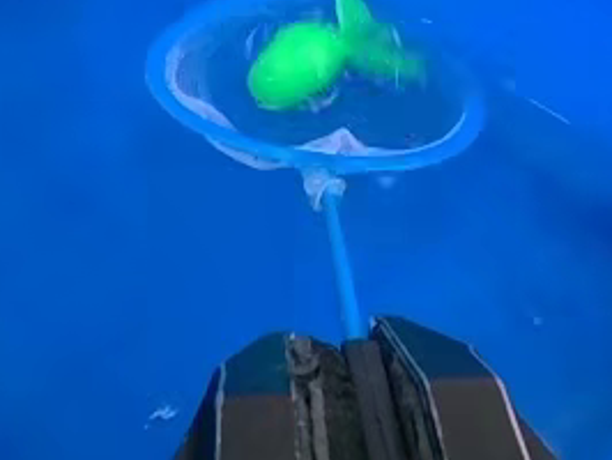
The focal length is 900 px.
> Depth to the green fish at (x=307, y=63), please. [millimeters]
198
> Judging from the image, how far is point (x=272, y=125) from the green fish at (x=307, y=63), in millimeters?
15
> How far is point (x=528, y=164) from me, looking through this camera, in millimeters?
196
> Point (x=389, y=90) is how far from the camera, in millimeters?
202
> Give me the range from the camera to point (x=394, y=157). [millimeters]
196
